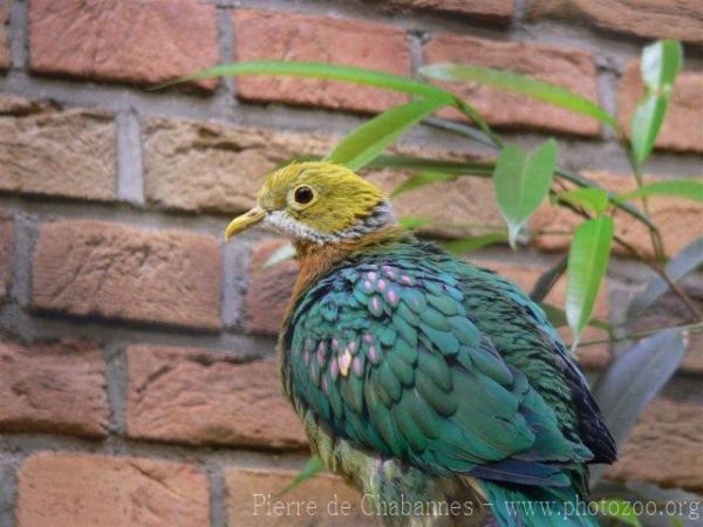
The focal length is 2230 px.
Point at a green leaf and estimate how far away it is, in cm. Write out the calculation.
Pixel: (320, 73)
Opposite edges: (156, 87), (454, 98)
Size in pixels = sqrt((454 - 156)^2 + (98 - 87)^2) = 298 px
Physical size: about 10.5 cm
Distance = focal length * physical size / size in pixels = 2230 * 10.5 / 298 = 78.6 cm
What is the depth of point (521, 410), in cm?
72.0
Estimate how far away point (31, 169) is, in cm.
82.7
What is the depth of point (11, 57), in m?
0.831
